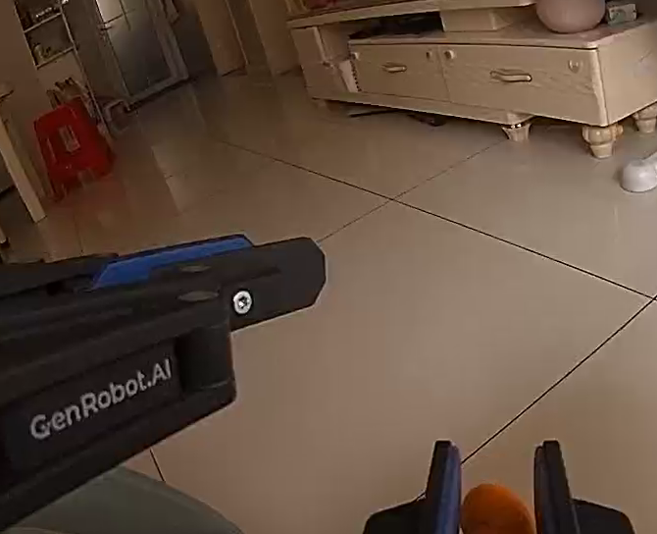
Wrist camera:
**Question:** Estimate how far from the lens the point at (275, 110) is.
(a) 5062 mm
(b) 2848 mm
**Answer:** b

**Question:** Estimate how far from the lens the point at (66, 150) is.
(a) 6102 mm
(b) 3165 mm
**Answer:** b

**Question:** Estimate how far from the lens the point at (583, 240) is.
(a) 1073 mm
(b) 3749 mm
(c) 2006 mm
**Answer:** a

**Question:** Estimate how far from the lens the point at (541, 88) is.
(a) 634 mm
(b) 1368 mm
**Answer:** b

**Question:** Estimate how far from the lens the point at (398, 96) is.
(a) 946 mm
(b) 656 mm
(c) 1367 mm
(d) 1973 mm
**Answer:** d

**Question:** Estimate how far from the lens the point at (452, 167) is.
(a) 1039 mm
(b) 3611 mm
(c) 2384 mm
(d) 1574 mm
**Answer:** d

